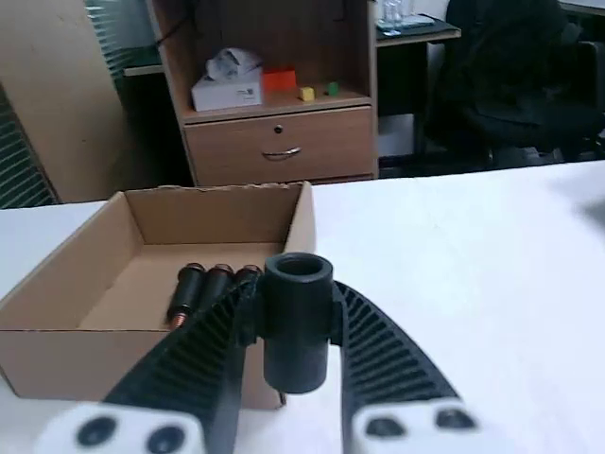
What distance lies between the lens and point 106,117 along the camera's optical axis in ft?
3.353

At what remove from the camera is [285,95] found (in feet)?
3.289

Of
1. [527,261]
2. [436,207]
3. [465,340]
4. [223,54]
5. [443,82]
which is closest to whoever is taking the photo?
[465,340]

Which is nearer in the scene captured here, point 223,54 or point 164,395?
point 164,395

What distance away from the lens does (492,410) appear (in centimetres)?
19.0

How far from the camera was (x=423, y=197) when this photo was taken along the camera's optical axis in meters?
0.353

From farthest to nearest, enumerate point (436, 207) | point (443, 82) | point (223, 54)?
1. point (443, 82)
2. point (223, 54)
3. point (436, 207)

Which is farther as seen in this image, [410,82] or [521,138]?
[410,82]

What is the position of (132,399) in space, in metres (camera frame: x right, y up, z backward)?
(-0.032, -0.034, -0.081)

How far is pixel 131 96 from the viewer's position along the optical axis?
1.155 metres

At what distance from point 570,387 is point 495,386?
3.2 centimetres

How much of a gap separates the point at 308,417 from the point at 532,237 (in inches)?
7.68

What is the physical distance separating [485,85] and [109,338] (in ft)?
4.380

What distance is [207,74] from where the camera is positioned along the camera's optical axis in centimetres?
100.4

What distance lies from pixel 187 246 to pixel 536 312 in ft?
0.774

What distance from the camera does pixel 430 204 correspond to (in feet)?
1.120

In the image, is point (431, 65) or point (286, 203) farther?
point (431, 65)

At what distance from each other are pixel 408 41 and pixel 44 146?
88.8 cm

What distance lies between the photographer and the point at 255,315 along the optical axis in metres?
0.122

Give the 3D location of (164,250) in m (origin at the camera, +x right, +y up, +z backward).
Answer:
(-0.103, -0.023, -0.329)

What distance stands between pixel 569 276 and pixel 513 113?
1058 mm

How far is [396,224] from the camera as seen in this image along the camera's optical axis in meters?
0.324

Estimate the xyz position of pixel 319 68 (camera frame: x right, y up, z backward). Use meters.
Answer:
(0.050, 0.389, -1.098)
